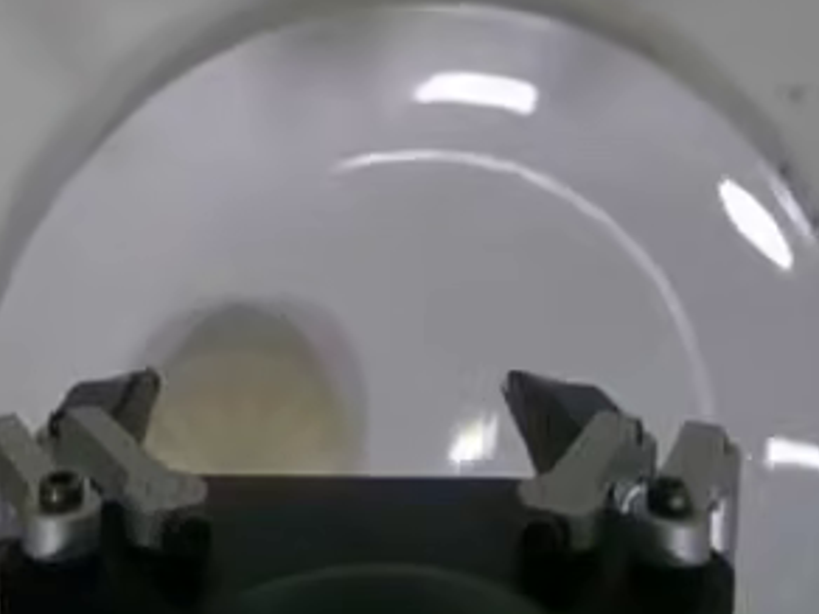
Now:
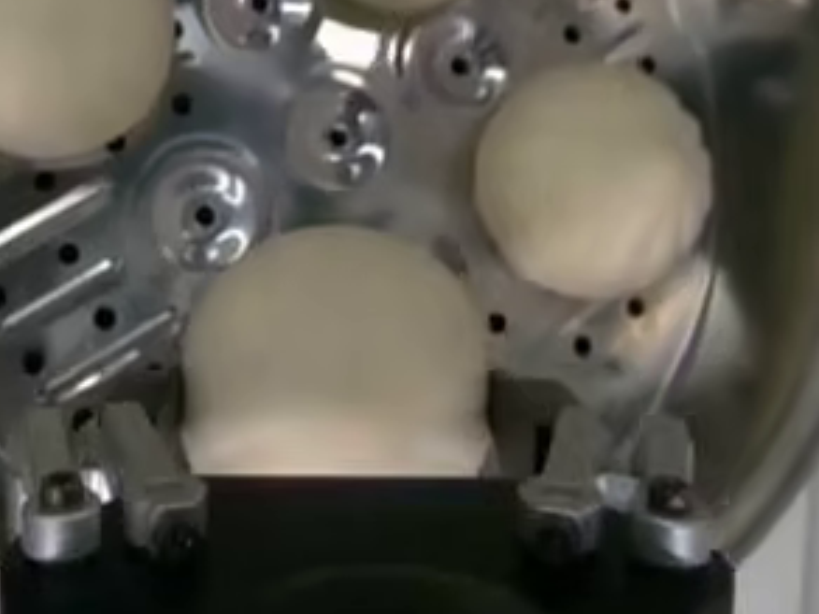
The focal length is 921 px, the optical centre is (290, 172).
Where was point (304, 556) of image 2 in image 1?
on the gripper
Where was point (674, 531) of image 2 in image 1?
on the gripper
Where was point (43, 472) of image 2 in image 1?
on the gripper
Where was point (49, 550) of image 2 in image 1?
on the gripper
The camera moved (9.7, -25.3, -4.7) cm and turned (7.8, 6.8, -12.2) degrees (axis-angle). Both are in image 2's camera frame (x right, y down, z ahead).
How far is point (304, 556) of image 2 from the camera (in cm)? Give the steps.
Same point in image 1: it moves with the camera, so can't triangulate
Depth by eye ≈ 14.1 cm
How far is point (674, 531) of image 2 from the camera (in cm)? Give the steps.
Same point in image 1: it moves with the camera, so can't triangulate
Depth by eye ≈ 14.1 cm
